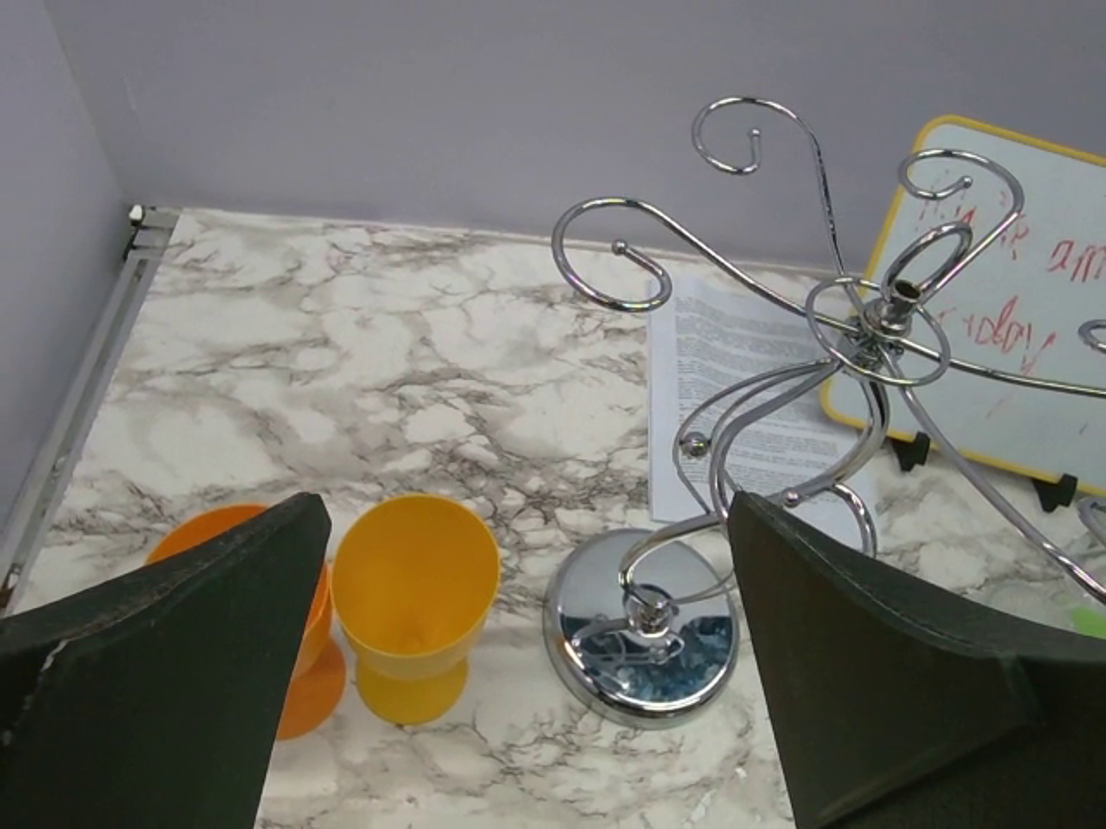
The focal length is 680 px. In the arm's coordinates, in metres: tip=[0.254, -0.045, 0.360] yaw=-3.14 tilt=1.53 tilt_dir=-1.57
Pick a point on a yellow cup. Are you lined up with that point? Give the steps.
Yellow cup: at (415, 596)
Going straight down, the gripper lands at: (446, 788)
Gap right in the picture ≈ -0.032 m
Gap up in the picture ≈ 0.087 m
Picture right, in the arm's axes = (cos(yaw), sin(yaw)) = (cos(-3.14), sin(-3.14)) = (-1.000, -0.002)
Picture up, in the arm's axes = (-sin(yaw), cos(yaw)) = (0.002, -1.000)
Move = gap right × picture right + gap up × picture up = -0.032 × (-1.000, -0.002) + 0.087 × (0.002, -1.000) = (0.032, -0.087) m
Goal = tip + move = (0.254, -0.045) + (0.032, -0.087) = (0.286, -0.132) m
Length of the move = √(0.032² + (-0.087)²) = 0.093 m
Lined up (within 0.02 m)? 0.093 ≥ 0.02, so no
